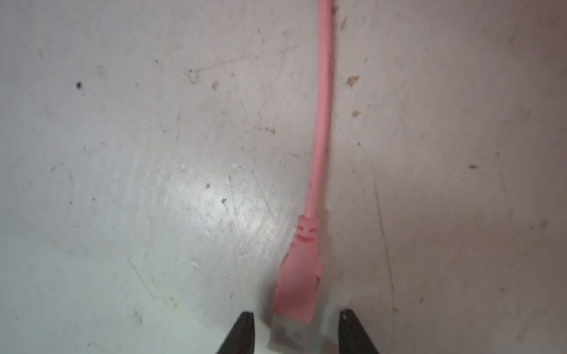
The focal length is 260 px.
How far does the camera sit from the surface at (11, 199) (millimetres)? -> The surface at (11, 199) sits about 127 mm away.
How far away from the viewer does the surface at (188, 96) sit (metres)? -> Estimated at 0.096 m.
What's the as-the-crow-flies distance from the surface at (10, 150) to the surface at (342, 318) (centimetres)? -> ~15.5 cm
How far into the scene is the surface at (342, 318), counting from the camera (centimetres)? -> Maybe 9.4 cm.
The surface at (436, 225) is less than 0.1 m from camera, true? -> yes
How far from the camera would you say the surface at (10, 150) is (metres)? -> The depth is 0.122 m.
